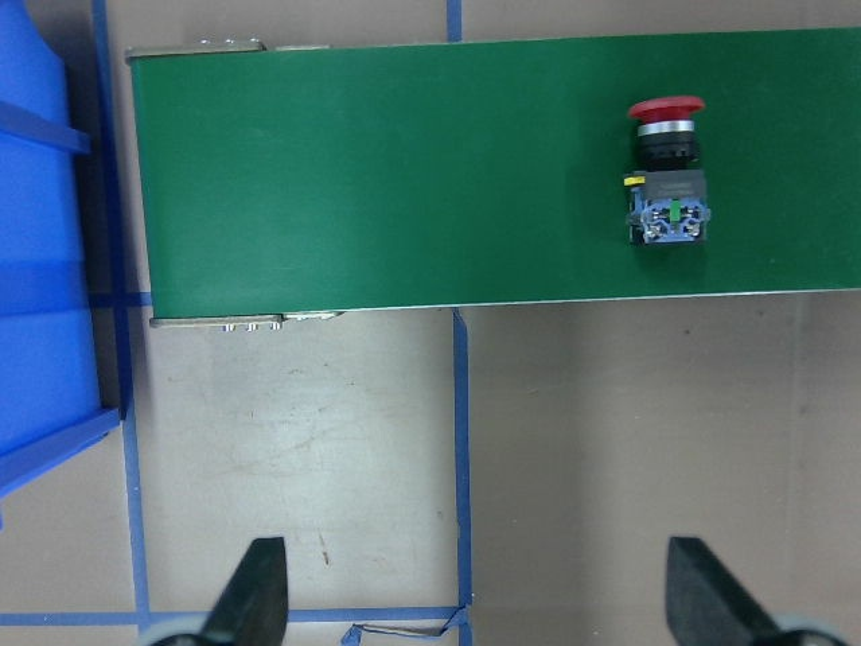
My fingers vs the blue bin at (51, 413): how far apart, left to right? Answer in centimetres. Roughly is fine. Left 25 cm.
Moving forward 50 cm along where it's aimed, does the hand stay short of the blue bin at (51, 413)? Nope.
